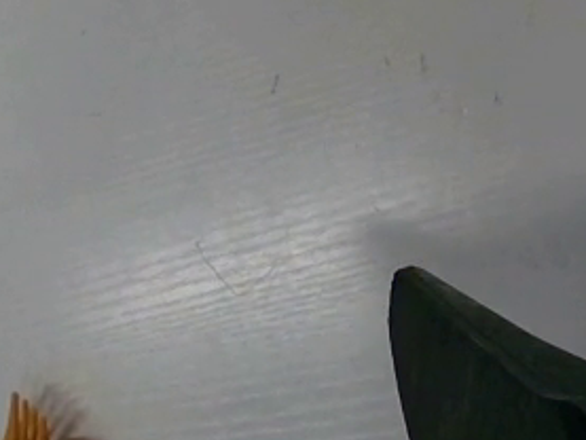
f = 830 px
**distance camera the point at <24, 136>
[m] Roughly is fine. Just the number.**
0.30

**The point at <373, 263> vs the point at <415, 392>, which is nearer the lens?**
point at <415, 392>

**need distance the point at <208, 94> to the point at <182, 157>
[m] Roughly is fine. Just the number.**
0.02

**Does the point at <521, 108> lie farther from the camera than the point at <182, 157>? Yes or no?**
No.

**What distance separates the point at <64, 75> from the camera in m? Roughly is fine. Just the number.**
0.29

